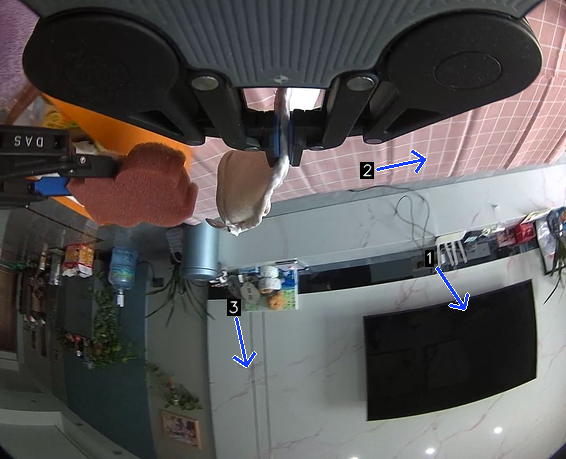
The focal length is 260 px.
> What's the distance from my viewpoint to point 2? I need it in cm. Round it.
47
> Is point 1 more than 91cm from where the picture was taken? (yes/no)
Yes
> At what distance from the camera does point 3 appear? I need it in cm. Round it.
166
